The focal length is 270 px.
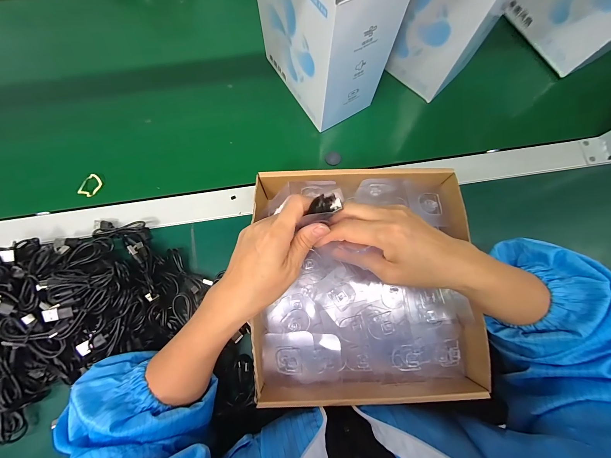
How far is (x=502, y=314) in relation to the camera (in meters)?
0.260

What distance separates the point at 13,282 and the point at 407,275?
0.418 m

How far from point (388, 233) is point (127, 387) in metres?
0.278

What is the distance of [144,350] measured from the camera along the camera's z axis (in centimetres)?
31.1

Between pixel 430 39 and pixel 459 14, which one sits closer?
pixel 459 14

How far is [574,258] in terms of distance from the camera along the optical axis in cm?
26.3

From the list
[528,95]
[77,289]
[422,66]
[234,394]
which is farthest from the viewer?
[528,95]

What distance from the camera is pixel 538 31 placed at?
0.414m

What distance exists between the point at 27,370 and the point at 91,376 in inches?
4.27

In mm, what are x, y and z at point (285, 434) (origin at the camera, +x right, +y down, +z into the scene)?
(-18, 181, 235)

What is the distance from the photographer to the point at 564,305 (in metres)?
0.248

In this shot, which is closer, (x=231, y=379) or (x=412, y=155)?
(x=231, y=379)

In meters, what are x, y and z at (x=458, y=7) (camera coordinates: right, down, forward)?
(0.167, -0.241, 0.291)

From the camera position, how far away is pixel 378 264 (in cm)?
24.3

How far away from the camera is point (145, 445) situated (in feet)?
0.745

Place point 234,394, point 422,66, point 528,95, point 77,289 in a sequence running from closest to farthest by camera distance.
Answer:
point 77,289, point 234,394, point 422,66, point 528,95

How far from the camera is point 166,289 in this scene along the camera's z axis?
33.6 cm

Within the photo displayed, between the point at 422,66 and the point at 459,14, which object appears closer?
the point at 459,14

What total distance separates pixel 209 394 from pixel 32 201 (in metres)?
0.719

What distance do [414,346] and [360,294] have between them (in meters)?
0.077

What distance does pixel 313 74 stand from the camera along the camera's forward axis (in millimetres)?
321

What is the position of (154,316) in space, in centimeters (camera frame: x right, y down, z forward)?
(-17.6, 10.2, 31.0)

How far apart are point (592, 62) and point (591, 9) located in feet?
0.220
